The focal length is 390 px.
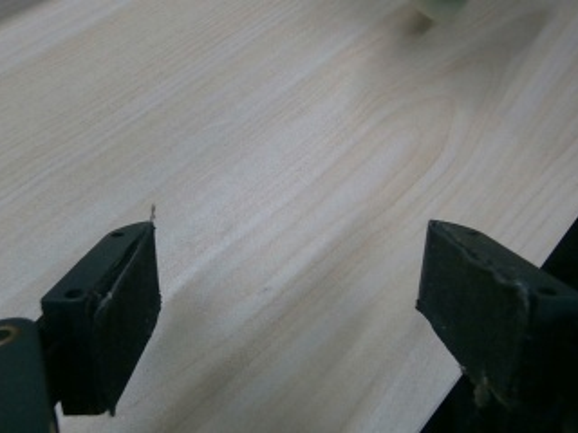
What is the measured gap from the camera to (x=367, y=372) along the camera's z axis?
0.387ft

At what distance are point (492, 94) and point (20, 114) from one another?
18.7 centimetres

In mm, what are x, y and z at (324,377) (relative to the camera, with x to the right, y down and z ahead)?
(10, 47, 116)

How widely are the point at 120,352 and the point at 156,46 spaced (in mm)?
132

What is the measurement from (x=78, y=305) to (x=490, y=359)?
0.236 ft

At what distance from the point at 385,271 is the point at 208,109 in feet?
0.29

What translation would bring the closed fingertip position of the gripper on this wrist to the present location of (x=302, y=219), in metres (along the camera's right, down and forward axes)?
(0.003, -0.007, 0.021)

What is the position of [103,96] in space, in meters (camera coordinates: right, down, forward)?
(-0.071, -0.046, 0.146)

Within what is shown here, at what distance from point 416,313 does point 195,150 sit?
9.3 centimetres

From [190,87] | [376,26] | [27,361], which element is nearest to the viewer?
[27,361]

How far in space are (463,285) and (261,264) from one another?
65 mm

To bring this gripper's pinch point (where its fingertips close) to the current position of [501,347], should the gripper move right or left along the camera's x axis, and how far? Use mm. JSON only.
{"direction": "right", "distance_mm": 35}

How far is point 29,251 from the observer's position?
119mm

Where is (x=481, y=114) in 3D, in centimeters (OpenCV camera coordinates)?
(7.7, -4.1, 16.4)

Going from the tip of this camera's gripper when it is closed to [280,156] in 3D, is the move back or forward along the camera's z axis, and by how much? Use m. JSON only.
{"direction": "forward", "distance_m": 0.031}

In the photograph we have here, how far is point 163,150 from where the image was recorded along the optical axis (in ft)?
0.46

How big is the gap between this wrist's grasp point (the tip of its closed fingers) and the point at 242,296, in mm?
25

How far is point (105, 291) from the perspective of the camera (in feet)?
0.23

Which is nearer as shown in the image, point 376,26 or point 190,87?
point 190,87

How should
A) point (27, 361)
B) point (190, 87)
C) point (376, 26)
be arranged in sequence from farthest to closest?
point (376, 26) → point (190, 87) → point (27, 361)

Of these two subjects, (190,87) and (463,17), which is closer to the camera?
(190,87)

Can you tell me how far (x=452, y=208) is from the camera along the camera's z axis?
14.4cm

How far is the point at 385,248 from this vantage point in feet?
0.44

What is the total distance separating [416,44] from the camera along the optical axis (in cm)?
17.6

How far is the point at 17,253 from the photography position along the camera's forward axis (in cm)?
11.8

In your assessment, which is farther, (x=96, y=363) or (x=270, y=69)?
(x=270, y=69)

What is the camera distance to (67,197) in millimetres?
128
